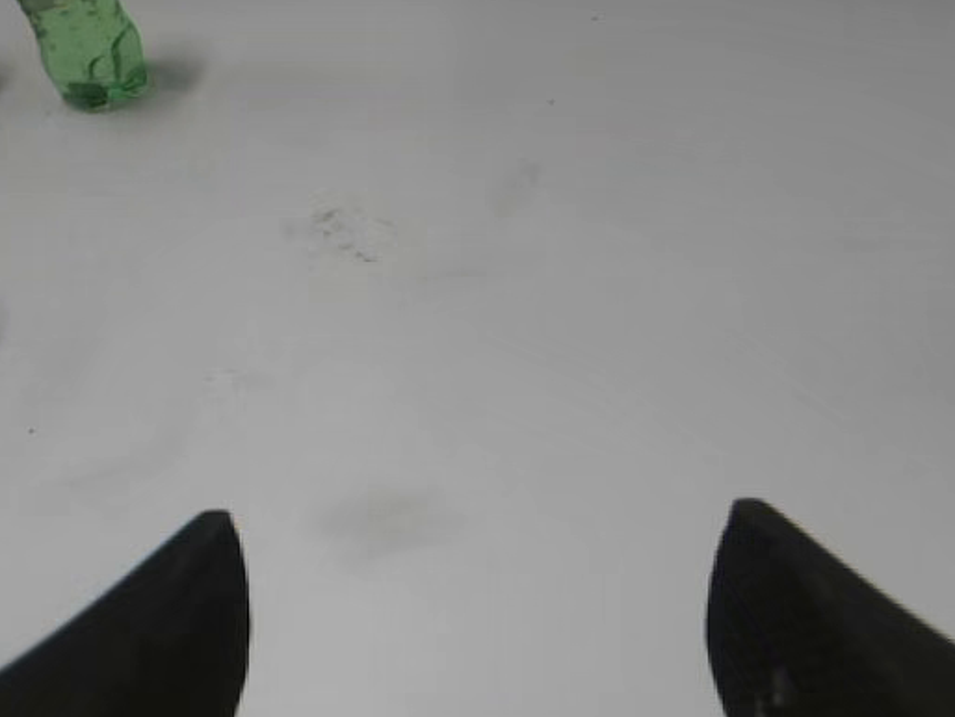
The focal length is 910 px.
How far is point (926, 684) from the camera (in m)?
0.079
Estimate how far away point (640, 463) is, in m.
0.386
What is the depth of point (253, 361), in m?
0.435
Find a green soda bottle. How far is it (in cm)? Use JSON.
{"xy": [88, 39], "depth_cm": 54.7}
